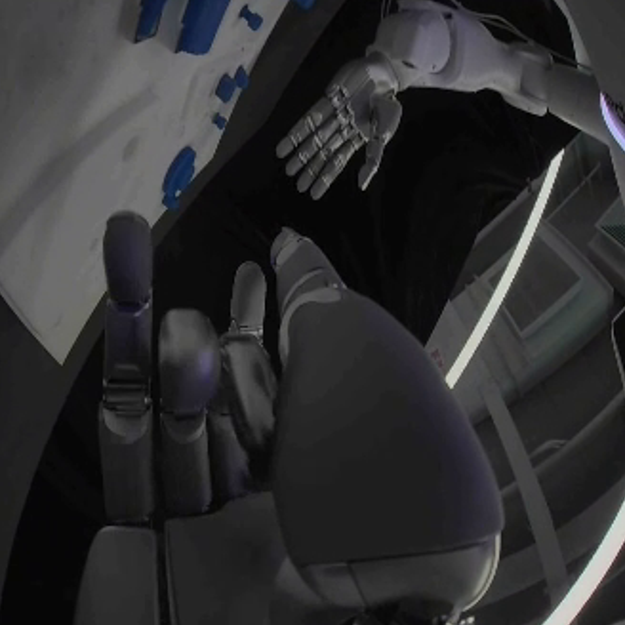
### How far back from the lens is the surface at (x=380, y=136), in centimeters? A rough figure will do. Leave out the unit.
29

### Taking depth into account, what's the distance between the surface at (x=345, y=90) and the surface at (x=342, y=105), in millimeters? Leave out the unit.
19

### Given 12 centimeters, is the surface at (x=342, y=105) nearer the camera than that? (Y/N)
N

